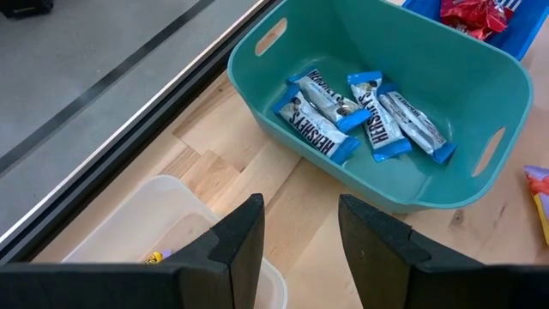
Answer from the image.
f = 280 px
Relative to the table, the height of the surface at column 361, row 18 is 0.060 m.
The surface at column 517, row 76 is 0.076 m above the table.
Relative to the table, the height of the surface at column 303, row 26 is 0.048 m.
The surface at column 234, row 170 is 0.000 m above the table.
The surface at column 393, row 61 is 0.034 m above the table.
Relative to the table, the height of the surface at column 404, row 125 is 0.016 m.
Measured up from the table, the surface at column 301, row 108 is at 0.018 m.
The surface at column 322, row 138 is 0.018 m above the table.
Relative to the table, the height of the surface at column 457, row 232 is 0.000 m.
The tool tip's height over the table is 0.137 m.
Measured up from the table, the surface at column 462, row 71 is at 0.054 m.
